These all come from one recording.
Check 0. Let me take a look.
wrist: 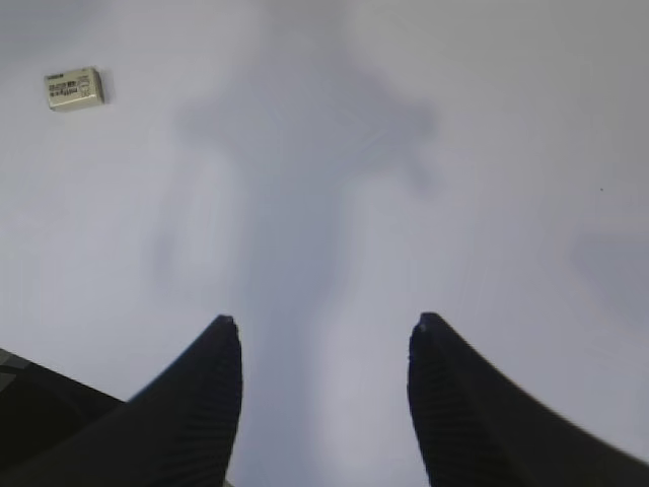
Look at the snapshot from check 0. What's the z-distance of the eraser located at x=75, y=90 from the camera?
32.7 centimetres
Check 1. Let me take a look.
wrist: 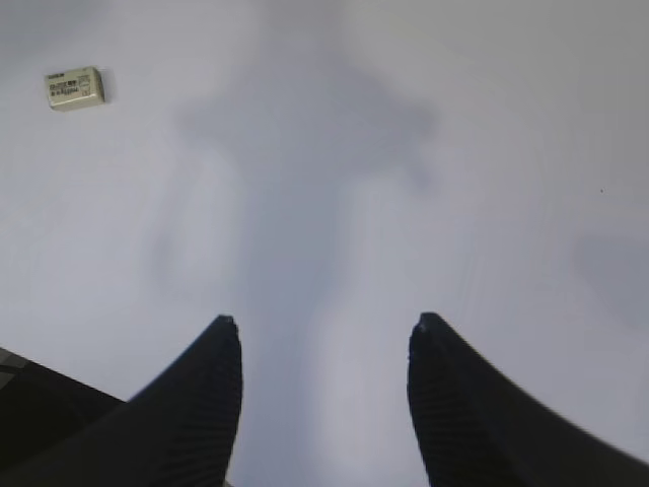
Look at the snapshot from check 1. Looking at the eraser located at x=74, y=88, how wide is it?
2.4 centimetres
